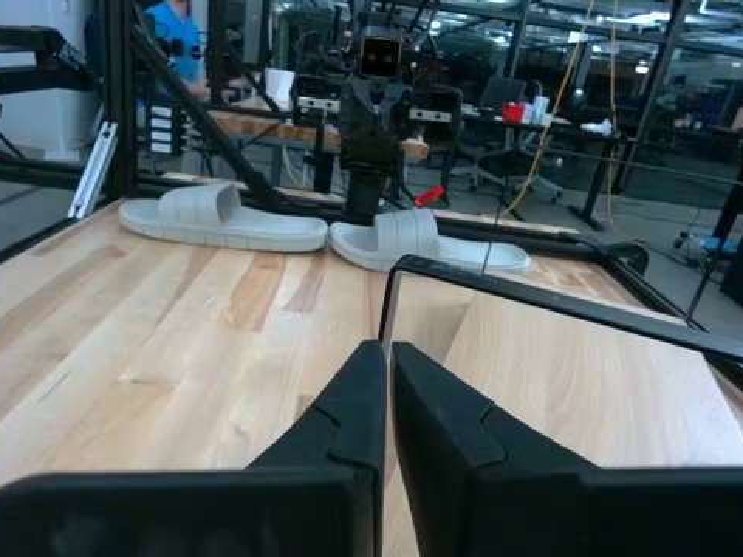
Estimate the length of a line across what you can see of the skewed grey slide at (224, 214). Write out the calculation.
Real size: about 26.7 cm
Edge pixels: (121, 206), (325, 223)
Size in the image = sqrt((325 - 121)^2 + (223 - 206)^2) = 205 px
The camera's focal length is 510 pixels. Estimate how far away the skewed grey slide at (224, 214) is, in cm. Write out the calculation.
Depth = focal length * real size / size in the image = 510 * 26.7 / 205 = 66.4 cm
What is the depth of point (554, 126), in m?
4.40
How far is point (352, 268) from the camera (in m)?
0.62
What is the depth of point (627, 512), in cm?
3.6
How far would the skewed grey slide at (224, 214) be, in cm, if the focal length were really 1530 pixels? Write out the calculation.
Depth = focal length * real size / size in the image = 1530 * 26.7 / 205 = 199.3 cm
